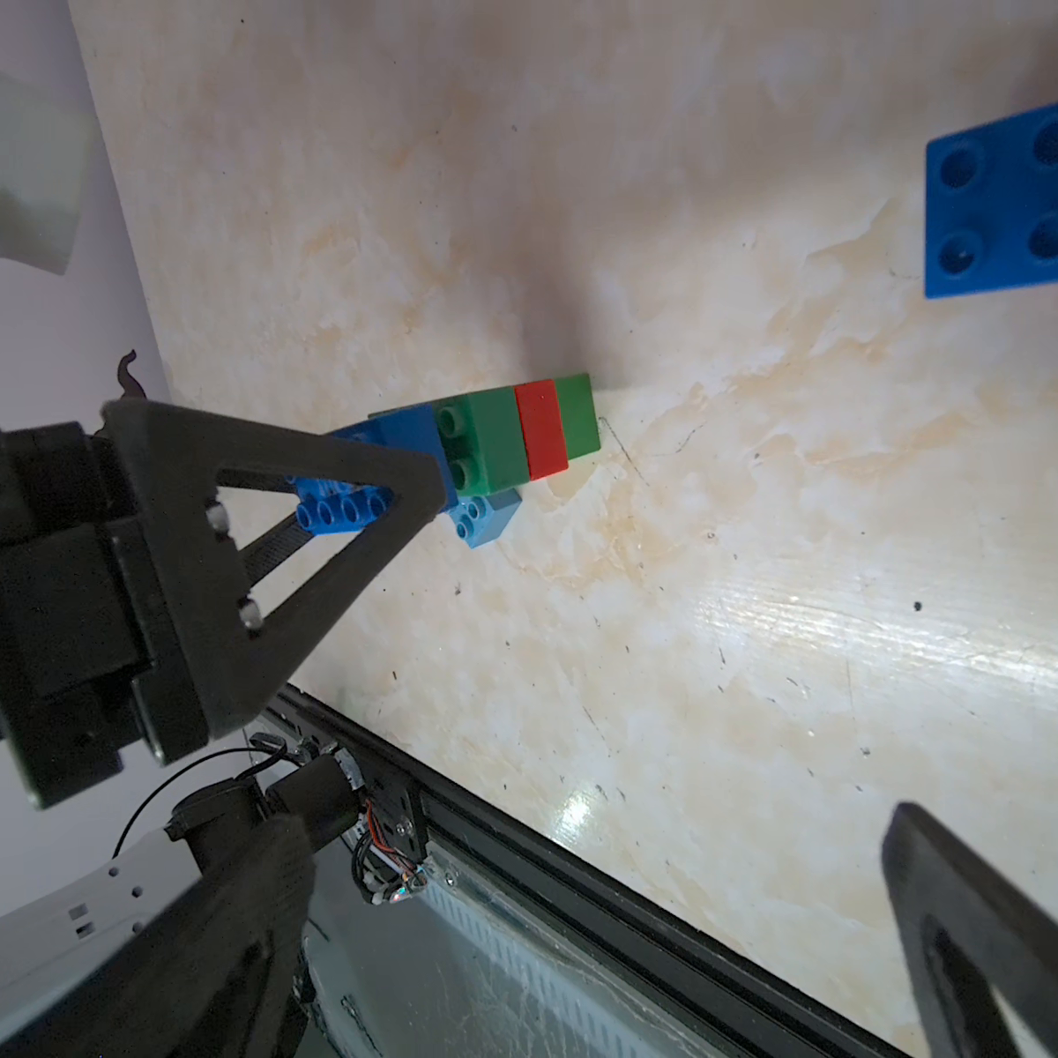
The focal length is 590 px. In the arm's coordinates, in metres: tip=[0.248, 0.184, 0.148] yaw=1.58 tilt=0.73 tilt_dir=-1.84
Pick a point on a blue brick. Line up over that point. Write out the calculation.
Blue brick: pixel (1017, 178)
Spot straight below the gripper: (875, 581)
Error right in the image ≈ 0.027 m
Error up in the image ≈ 0.104 m
Image right, in the arm's axes = (cos(yaw), sin(yaw)) = (cos(1.58), sin(1.58)) = (-0.009, 1.000)
Image up, in the arm's axes = (-sin(yaw), cos(yaw)) = (-1.000, -0.009)
Move = error right × image right + error up × image up = 0.027 × (-0.009, 1.000) + 0.104 × (-1.000, -0.009) = (-0.104, 0.026) m
Goal = tip + move = (0.248, 0.184) + (-0.104, 0.026) = (0.144, 0.210) m
Length of the move = √((-0.104)² + 0.026²) = 0.107 m
Lined up to begin with (within 0.02 m)? 0.107 ≥ 0.02, so no
